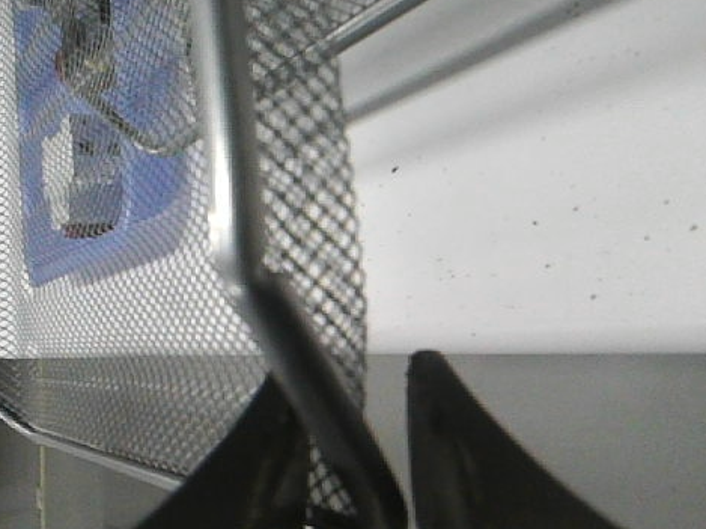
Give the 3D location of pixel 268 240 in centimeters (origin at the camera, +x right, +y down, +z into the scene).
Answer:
(-0.9, -0.3, 7.7)

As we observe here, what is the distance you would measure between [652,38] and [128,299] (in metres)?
0.181

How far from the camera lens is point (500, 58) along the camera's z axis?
0.208 m

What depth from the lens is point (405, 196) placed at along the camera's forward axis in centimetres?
24.4

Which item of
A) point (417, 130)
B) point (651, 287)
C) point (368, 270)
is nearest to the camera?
point (651, 287)

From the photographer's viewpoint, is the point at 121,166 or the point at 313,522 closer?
the point at 313,522

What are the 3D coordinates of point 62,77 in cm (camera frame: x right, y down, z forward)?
(-11.0, -7.0, 27.7)

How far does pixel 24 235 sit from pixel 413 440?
245 millimetres

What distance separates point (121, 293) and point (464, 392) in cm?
18.6

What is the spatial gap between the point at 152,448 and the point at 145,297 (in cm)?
5.4

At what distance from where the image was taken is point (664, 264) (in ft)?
0.571

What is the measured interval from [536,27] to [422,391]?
0.133 metres

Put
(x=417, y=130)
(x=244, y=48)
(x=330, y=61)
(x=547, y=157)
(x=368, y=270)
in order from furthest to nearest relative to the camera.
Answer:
(x=368, y=270) → (x=417, y=130) → (x=547, y=157) → (x=330, y=61) → (x=244, y=48)

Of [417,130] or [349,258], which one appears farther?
[417,130]

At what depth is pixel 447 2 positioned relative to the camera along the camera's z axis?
223mm

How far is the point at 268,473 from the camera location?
0.269 ft

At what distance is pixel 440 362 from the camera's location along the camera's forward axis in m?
0.110

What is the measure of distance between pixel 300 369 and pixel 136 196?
0.194 metres

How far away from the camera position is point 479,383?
0.737 feet

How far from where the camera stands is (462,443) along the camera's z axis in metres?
0.086

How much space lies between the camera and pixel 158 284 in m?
0.246

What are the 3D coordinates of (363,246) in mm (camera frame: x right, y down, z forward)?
(4, -6, 264)

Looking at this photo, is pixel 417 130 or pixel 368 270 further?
pixel 368 270
